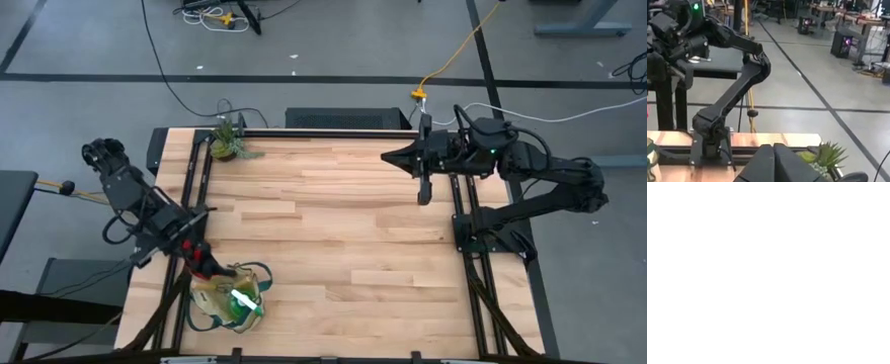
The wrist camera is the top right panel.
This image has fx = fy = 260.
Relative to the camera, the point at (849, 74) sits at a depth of 4.58 m.
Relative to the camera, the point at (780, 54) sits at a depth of 5.32 m.
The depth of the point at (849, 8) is 5.76 m.
